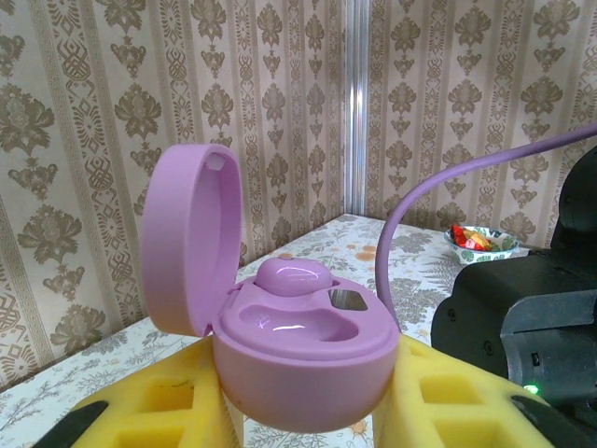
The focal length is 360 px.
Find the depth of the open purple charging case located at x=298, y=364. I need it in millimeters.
59 millimetres

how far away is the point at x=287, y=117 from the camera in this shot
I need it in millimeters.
752 millimetres

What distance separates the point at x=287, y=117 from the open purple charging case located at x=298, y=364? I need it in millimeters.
735 millimetres

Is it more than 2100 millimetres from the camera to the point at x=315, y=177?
no

